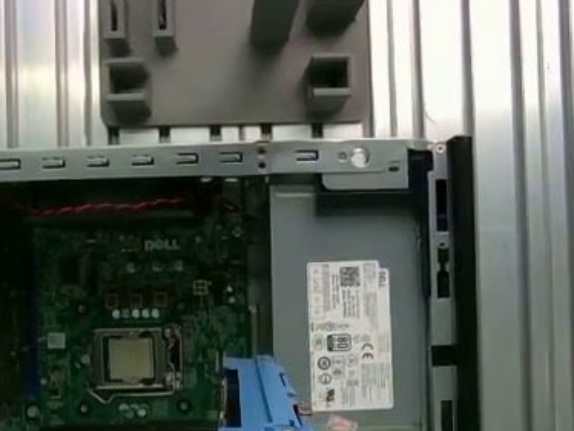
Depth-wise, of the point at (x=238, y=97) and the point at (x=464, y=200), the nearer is the point at (x=464, y=200).
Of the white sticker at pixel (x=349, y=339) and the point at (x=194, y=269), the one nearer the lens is the white sticker at pixel (x=349, y=339).
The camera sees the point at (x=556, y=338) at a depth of forty-nine centimetres.
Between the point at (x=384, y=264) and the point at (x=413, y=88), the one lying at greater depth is the point at (x=413, y=88).
